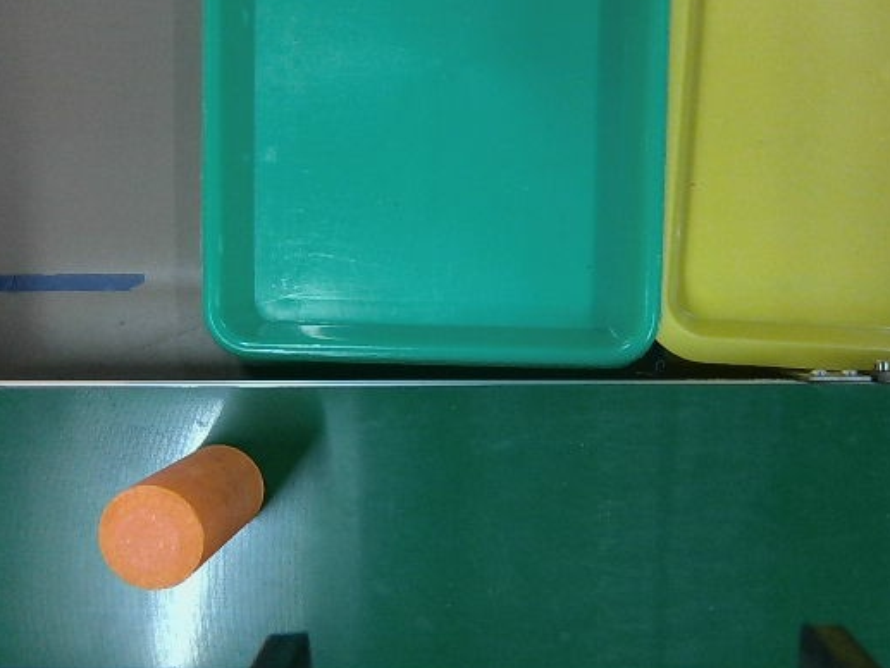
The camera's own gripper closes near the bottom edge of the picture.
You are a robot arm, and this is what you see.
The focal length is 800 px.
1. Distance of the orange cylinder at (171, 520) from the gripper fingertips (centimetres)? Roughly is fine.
22 cm
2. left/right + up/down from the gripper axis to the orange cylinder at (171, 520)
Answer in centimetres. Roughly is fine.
left 14 cm; down 3 cm
